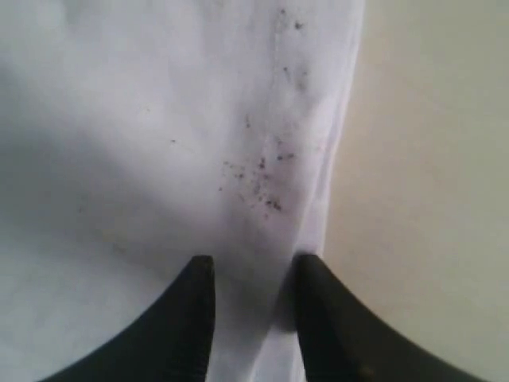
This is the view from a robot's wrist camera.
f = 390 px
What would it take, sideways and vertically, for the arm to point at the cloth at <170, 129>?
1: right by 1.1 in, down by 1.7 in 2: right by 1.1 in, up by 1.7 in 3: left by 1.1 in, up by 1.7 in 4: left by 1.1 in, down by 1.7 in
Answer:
3
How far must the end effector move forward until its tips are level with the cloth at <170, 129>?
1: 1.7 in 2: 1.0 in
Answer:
2
